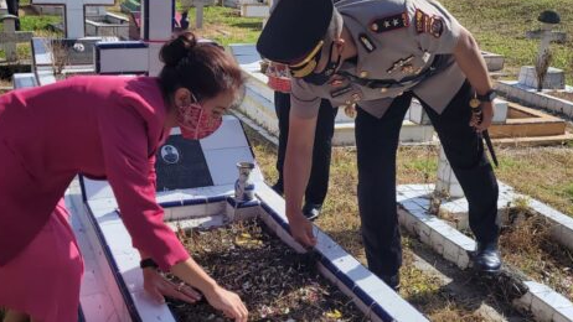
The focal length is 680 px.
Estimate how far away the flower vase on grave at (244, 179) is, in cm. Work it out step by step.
Endpoints: (246, 161), (243, 202)
Actual span: about 20.6 cm
Apparent span = sqrt((246 - 243)^2 + (202 - 161)^2) = 41 px
Distance from the camera = focal length * actual span / apparent span = 680 * 20.6 / 41 = 341.7 cm
